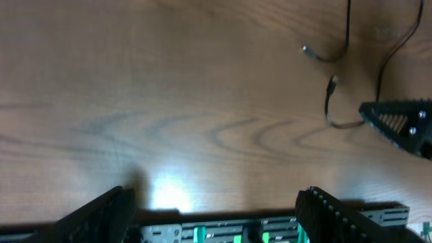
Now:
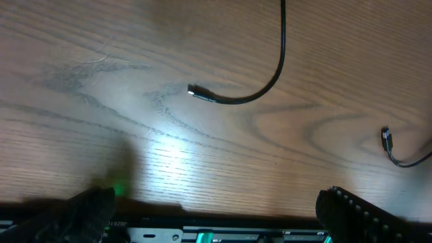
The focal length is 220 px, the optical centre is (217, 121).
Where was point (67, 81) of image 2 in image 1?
[96, 127]
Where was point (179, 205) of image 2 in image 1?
[177, 209]
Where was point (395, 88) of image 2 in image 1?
[306, 100]
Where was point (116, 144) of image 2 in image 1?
[128, 166]
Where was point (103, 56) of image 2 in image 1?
[117, 109]
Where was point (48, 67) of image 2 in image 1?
[85, 120]
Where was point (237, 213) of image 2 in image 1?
[222, 211]
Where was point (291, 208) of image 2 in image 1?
[264, 201]
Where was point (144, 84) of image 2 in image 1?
[142, 122]
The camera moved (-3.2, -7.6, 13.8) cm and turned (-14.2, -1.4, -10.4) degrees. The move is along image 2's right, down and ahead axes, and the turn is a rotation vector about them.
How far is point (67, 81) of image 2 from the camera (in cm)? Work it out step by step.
In image 1: (96, 127)
Lens distortion: small
Corrected for the turn = (96, 127) rotated by (14.2, 1.4, 10.4) degrees = (105, 50)
Parallax in x = 105 - 67 = 38 px
Pixels from centre = 105 - 217 = -112 px
Depth = (focal length * move right - pixels from centre * move ahead) / parallax = (220 * (-3.2) - (-112) * 13.8) / 38 = (-704 - (-1545.6)) / 38 = 841.6 / 38 = 22.1 cm
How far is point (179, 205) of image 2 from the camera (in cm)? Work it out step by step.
In image 1: (177, 209)
Lens distortion: small
Corrected for the turn = (177, 209) rotated by (14.2, 1.4, 10.4) degrees = (175, 143)
Parallax in y = 143 - 205 = -62 px
Pixels from centre = 143 - 121 = 22 px
Depth = (focal length * move down - pixels from centre * move ahead) / parallax = (220 * (-7.6) - 22 * 13.8) / (-62) = (-1672 - 303.6) / (-62) = -1975.6 / (-62) = 31.9 cm
